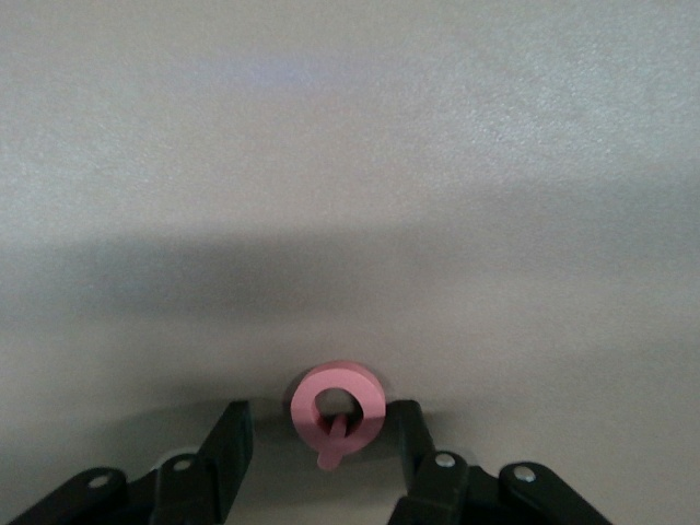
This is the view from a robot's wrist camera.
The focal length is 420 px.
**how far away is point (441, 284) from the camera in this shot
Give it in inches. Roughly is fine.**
~6 inches

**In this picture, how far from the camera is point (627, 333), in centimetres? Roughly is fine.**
~14 centimetres

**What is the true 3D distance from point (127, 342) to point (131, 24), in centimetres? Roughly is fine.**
~11 centimetres

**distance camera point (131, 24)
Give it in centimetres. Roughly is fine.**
~14 centimetres

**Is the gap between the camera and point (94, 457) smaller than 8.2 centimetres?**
no

